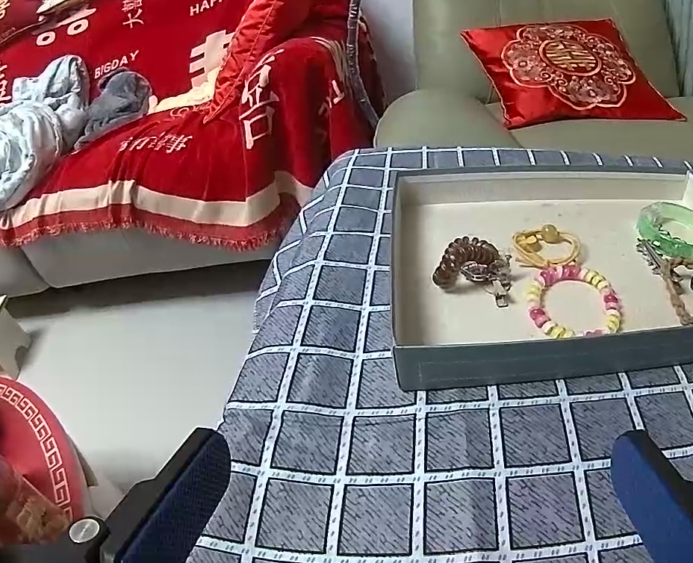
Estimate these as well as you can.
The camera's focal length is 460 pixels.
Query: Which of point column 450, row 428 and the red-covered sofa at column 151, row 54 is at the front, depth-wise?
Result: point column 450, row 428
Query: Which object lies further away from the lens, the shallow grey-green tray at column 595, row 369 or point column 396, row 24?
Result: point column 396, row 24
